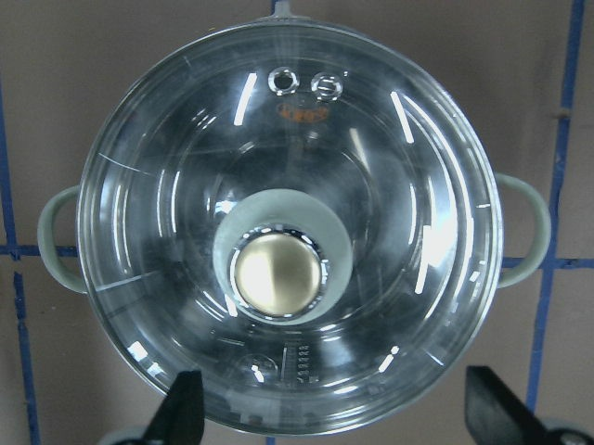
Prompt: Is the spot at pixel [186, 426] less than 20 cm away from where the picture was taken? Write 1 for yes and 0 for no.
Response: 1

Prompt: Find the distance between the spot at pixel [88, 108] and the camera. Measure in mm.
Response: roughly 371 mm

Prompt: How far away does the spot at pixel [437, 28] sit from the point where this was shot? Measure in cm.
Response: roughly 34.8 cm

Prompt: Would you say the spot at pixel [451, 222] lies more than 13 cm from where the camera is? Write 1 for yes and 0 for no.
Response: 1

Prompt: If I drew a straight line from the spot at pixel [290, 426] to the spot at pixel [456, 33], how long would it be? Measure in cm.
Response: roughly 31.8 cm

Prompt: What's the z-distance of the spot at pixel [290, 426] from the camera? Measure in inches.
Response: roughly 10.0 in

